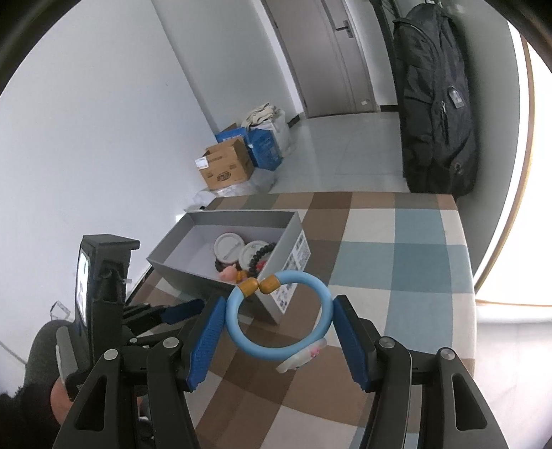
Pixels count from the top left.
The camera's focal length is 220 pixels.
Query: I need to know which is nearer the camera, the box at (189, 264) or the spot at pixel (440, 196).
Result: The spot at pixel (440, 196) is closest.
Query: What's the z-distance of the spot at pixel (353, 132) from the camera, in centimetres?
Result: The depth is 167.9 cm.
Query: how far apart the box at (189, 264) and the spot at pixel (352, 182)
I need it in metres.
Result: It's about 0.990 m.
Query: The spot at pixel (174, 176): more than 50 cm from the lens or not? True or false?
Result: true
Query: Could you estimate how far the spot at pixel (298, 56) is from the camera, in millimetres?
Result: Maybe 1912 mm.
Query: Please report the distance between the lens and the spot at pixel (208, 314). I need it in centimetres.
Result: Close to 9.1 cm.
